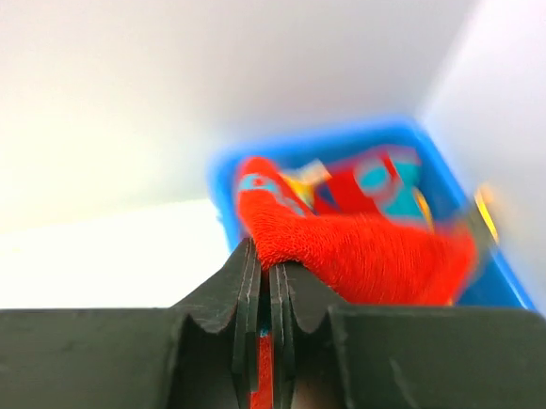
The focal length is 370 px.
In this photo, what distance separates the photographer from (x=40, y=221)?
0.530 meters

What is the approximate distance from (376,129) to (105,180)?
0.380 m

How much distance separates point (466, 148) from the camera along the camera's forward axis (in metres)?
0.472

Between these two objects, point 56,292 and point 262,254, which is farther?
point 56,292

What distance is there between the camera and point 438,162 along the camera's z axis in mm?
505

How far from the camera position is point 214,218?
59.2cm

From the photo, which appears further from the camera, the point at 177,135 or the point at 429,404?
the point at 177,135

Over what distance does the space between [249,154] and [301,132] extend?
7.7 centimetres

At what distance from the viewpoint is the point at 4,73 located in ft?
1.038

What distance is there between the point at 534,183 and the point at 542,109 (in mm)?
76

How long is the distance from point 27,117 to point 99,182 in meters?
0.137

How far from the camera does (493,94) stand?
411mm

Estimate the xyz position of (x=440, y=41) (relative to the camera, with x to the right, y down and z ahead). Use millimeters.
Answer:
(192, -187, 421)

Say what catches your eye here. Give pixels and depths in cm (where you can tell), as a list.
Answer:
- blue plastic bin (223, 182): 46.9 cm
- fluffy red towel (361, 254)

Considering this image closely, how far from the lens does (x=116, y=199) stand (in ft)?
1.740

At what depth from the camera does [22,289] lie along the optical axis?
0.518 metres

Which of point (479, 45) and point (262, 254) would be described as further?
point (479, 45)

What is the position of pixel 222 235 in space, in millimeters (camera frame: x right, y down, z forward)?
(-79, 48, 578)
